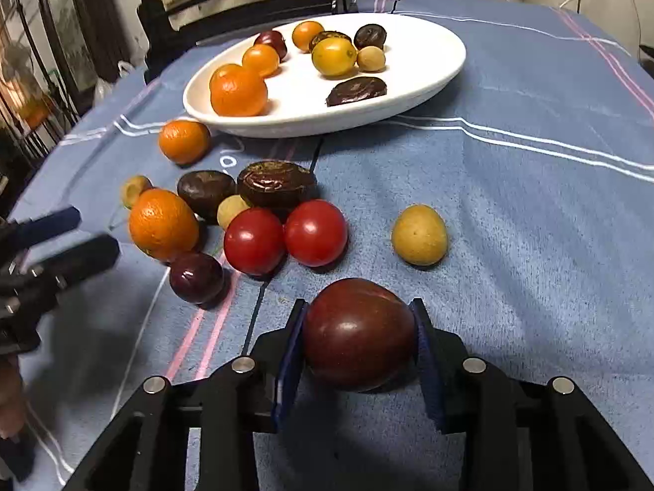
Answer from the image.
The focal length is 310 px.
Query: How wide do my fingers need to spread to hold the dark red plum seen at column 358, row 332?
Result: Maybe 0.038 m.
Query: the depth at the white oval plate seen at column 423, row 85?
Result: Estimated at 0.170 m.
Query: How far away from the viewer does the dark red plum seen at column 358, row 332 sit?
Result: Its depth is about 0.091 m.
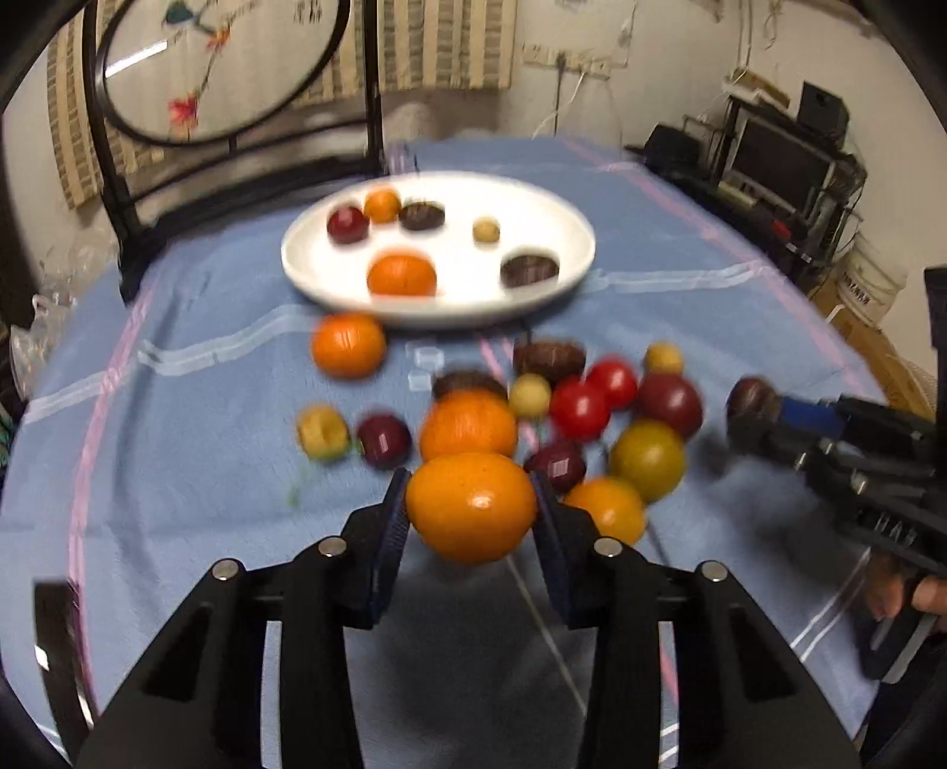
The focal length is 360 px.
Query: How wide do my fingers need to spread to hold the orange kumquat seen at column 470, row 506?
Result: Maybe 0.037 m.
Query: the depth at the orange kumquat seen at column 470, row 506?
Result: Estimated at 0.093 m.
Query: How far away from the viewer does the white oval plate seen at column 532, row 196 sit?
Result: Its depth is about 0.325 m.
